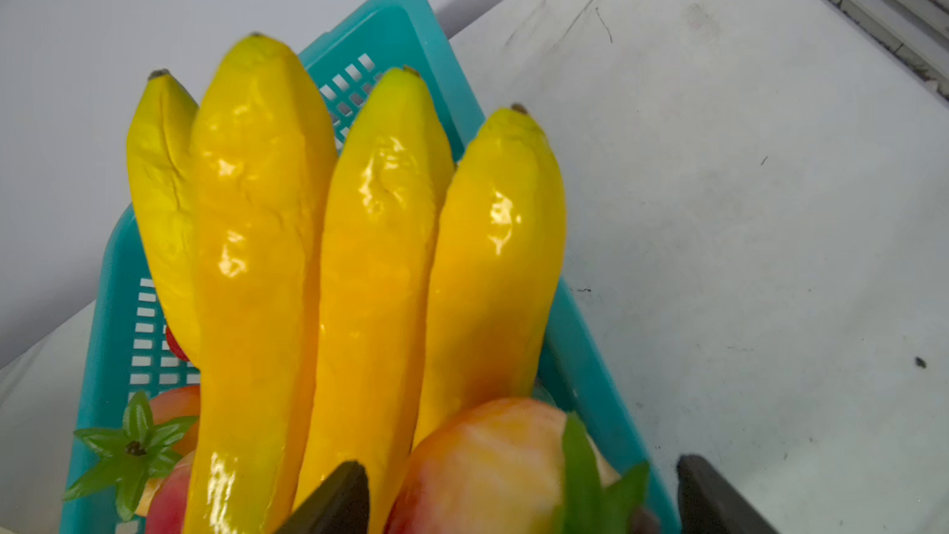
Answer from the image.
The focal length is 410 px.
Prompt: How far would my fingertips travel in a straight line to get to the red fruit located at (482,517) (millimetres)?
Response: ~22mm

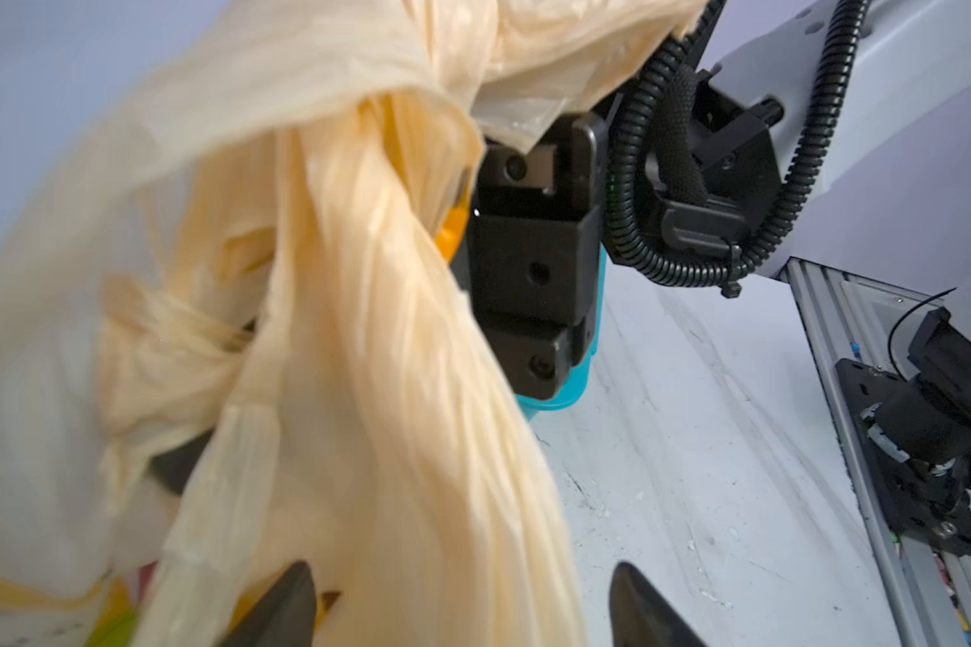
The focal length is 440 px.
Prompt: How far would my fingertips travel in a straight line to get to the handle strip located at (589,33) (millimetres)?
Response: ~112mm

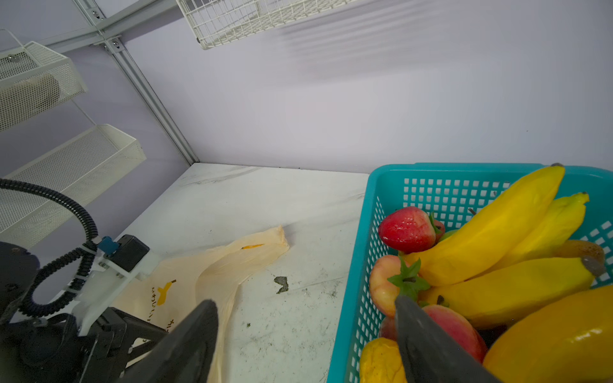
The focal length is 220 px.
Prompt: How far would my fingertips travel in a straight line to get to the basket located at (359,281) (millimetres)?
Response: ~149mm

